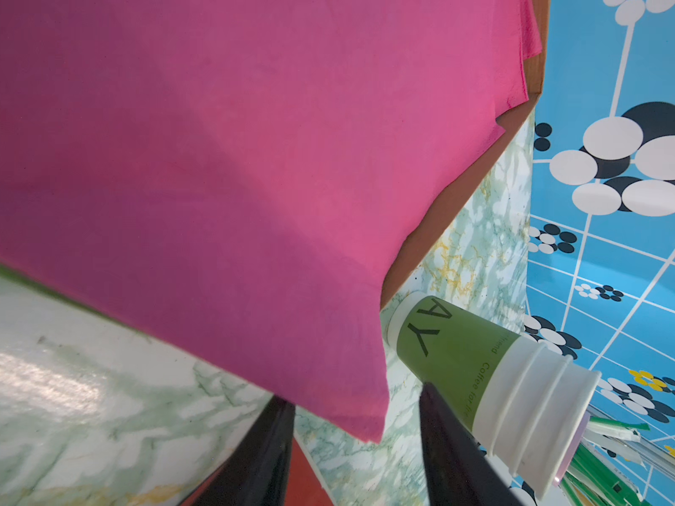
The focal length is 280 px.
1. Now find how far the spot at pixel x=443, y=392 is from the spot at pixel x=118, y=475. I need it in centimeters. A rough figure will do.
Straight line: 21 cm.
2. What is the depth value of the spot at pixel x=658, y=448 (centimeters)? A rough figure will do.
The spot at pixel x=658, y=448 sits about 68 cm away.
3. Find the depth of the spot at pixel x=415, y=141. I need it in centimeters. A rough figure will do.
Approximately 13 cm.
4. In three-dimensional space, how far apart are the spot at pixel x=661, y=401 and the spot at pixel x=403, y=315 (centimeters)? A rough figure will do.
I'd say 73 cm.
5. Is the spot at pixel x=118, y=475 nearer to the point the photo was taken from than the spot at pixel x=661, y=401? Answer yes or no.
Yes.
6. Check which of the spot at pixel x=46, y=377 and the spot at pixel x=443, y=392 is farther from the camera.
The spot at pixel x=443, y=392, I'd say.
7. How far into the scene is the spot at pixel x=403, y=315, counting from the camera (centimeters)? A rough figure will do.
About 27 cm.
